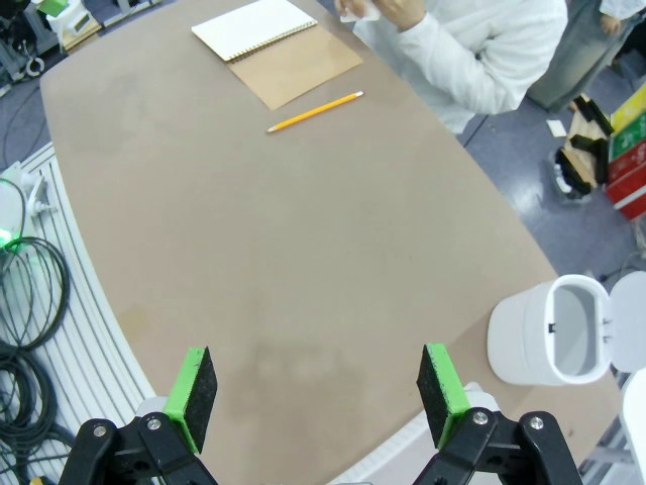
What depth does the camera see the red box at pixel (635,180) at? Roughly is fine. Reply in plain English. It's 1525 millimeters away.
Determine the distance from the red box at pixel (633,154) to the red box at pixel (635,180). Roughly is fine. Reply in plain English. Estimated: 160 millimeters.
